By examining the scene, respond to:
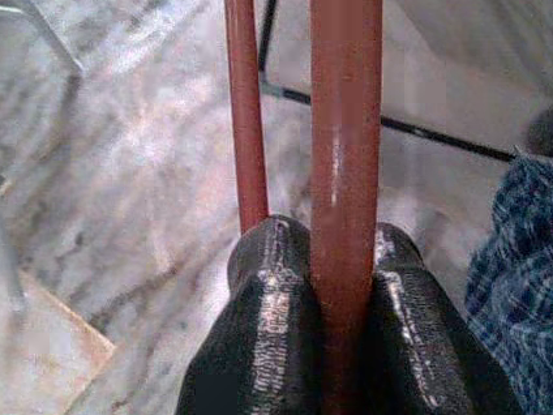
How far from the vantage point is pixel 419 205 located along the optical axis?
88.5 cm

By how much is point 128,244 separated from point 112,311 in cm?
10.5

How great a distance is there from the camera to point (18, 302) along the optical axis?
2.553ft

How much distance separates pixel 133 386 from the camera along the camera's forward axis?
2.476 ft

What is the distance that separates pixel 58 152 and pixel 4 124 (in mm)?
104

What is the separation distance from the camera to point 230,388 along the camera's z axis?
5.7 centimetres

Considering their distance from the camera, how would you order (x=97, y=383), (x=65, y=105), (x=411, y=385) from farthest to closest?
(x=65, y=105) → (x=97, y=383) → (x=411, y=385)

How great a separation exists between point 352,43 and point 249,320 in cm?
3.6

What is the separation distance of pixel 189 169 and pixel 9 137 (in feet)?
0.987

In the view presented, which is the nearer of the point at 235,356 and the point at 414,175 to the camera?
the point at 235,356

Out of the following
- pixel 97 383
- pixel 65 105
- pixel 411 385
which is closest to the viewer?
pixel 411 385

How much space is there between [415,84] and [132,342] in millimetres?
659

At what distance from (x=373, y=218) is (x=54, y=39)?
861 millimetres

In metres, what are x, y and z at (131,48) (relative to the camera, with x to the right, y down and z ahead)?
(-0.259, -0.282, 0.946)

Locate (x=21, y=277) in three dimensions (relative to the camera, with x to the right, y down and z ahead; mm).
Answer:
(-387, 107, 797)

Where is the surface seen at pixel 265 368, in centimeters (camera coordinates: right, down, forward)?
(-0.1, 1.8, 5.7)

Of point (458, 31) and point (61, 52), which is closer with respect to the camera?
point (61, 52)

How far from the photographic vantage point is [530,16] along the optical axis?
3.420ft

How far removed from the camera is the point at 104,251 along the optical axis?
81.9 cm

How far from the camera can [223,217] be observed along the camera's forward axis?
85.2 cm

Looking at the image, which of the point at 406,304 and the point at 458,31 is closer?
the point at 406,304

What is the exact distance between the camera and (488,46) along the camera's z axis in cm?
100.8

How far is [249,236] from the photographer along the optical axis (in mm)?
87
